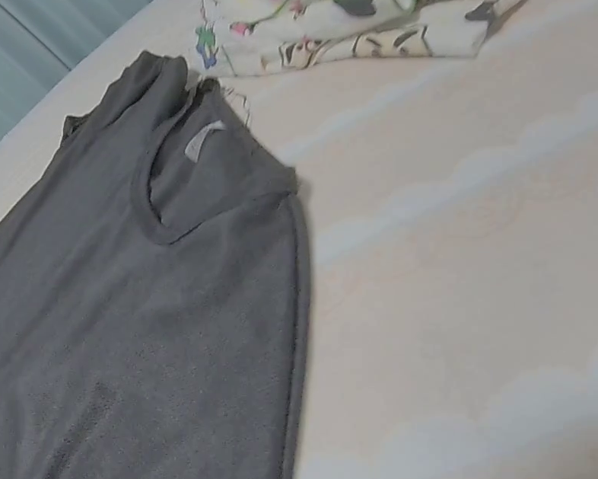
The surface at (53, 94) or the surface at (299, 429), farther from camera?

the surface at (53, 94)

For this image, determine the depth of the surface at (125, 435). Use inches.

~4.8 inches

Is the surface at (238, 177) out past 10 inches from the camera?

nope

